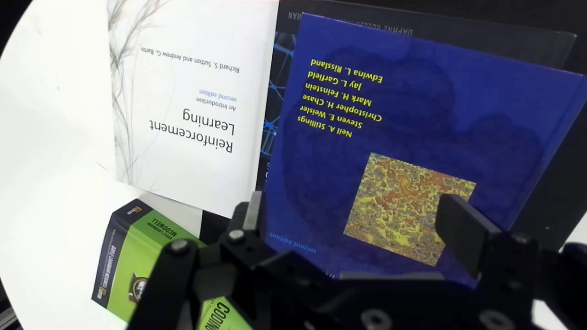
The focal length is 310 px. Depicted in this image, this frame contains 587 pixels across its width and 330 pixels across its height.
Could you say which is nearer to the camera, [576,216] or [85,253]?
[576,216]

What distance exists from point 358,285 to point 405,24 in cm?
21.2

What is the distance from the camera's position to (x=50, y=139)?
0.458 metres

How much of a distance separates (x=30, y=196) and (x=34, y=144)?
3.96 inches

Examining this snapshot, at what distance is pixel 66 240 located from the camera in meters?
0.523

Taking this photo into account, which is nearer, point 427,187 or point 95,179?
point 427,187

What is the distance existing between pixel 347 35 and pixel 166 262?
181 millimetres

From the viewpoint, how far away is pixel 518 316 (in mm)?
73

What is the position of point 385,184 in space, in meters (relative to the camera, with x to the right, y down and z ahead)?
(0.073, 0.015, 0.236)

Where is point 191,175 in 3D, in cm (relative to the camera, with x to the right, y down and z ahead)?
(-10.8, 1.2, 35.0)

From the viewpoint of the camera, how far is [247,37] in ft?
0.919

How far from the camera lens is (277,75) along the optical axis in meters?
0.273

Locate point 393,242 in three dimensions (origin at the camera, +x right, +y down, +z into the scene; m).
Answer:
(0.083, 0.062, 0.249)

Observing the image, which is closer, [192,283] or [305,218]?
[192,283]

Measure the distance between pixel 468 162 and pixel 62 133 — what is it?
50.3cm

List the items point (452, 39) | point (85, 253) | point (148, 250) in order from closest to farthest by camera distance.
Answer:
point (452, 39) < point (148, 250) < point (85, 253)

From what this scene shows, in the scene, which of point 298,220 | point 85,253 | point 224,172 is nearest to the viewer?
point 298,220

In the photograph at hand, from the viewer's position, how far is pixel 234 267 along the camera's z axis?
0.354 feet

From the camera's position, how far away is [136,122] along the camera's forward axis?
13.76 inches

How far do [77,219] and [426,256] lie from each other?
0.508m

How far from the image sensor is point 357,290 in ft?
0.272

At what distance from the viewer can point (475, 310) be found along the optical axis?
0.075 m

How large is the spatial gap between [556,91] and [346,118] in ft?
0.415
